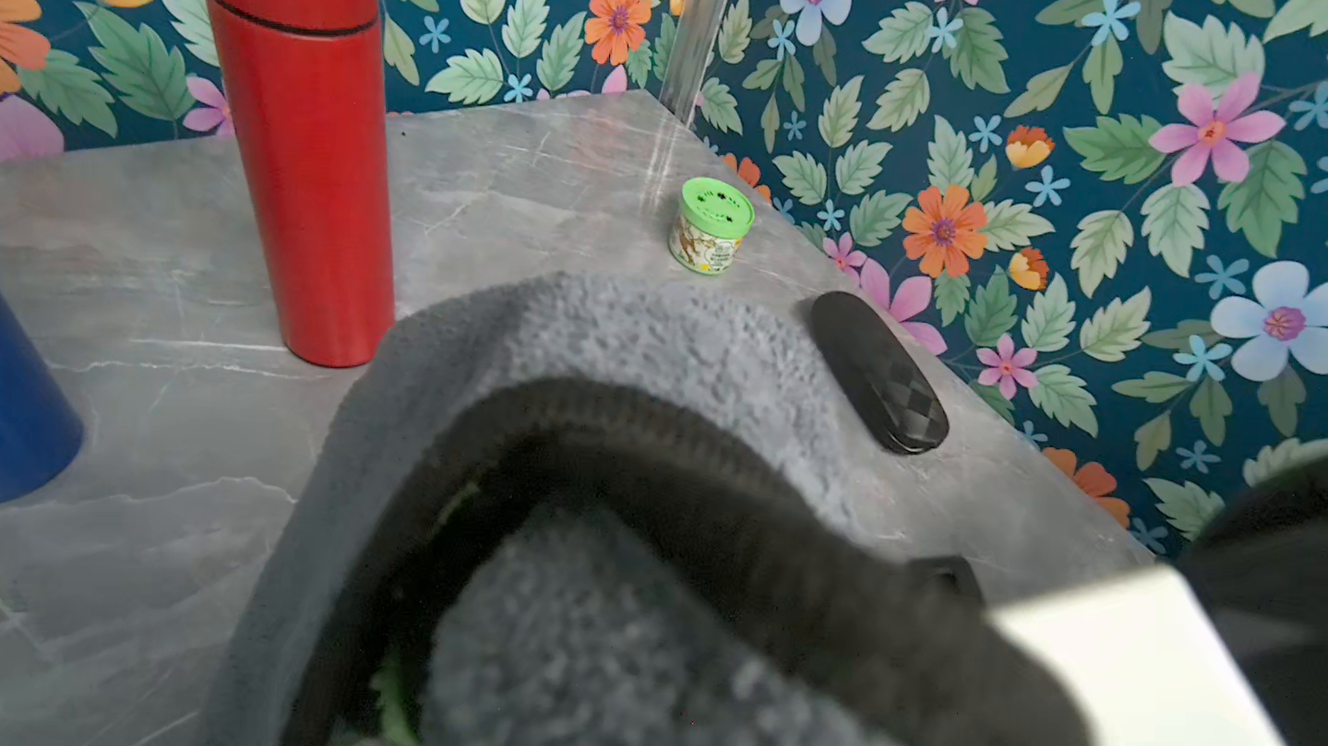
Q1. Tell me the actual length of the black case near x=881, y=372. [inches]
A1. 6.2 in.

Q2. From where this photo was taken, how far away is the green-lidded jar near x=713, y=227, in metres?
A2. 0.501 m.

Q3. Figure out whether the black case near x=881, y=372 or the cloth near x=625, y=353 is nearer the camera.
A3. The cloth.

